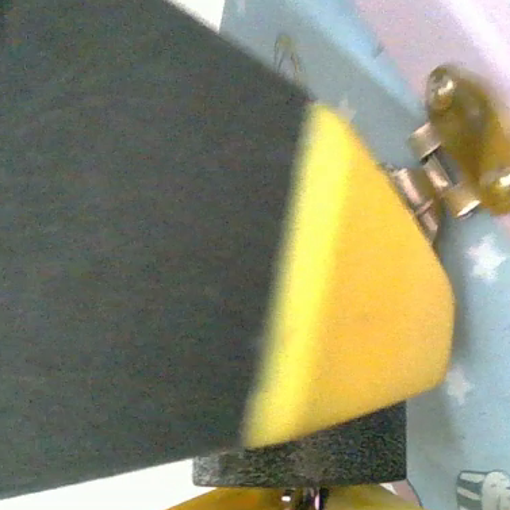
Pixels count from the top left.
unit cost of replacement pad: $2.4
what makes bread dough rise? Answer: gas produced by yeast
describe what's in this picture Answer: A close-up of a big dark grey and yellow object in front of a pastel patterned surface, with a shiny brass-coloured metal piece off to one side.
How much do the fingers need to go left or right to get in line with the brass-coloured metal hasp located at (474, 130), in inches? A rough figure will do. Digits only. Use signs: + is left. Answer: -1
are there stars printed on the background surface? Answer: Yes, there are white stars printed on it.
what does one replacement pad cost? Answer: One replacement pad costs $2.4.
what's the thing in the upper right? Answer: a brass-coloured metal fitting
